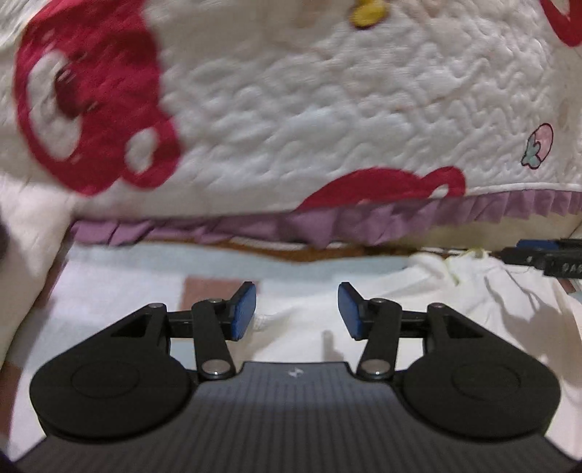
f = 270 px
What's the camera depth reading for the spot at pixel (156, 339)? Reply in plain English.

2.8 in, roughly.

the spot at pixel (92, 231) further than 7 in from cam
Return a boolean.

True

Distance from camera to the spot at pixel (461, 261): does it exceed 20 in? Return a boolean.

False

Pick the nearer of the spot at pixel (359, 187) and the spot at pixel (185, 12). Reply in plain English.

I'd say the spot at pixel (185, 12).

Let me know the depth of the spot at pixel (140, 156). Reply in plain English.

Roughly 8.3 in.

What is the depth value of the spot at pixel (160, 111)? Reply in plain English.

Around 7.6 in.

